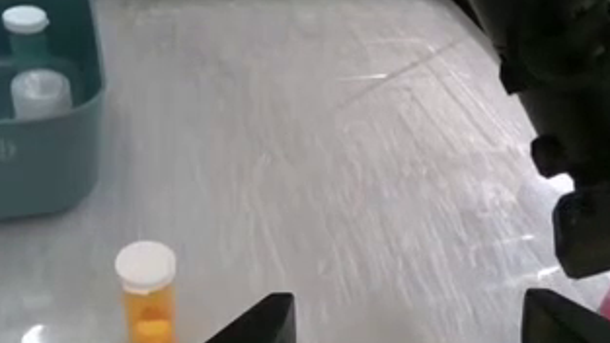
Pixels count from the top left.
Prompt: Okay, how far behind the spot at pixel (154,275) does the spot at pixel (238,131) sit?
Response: 19.7 cm.

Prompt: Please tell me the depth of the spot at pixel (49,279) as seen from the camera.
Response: 35.6 cm.

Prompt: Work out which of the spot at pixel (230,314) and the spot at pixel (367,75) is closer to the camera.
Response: The spot at pixel (230,314).

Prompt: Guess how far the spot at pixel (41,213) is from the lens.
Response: 38.4 cm.

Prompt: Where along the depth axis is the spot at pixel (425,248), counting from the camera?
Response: 40.2 cm.

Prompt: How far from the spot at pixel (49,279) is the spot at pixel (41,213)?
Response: 4.6 cm.

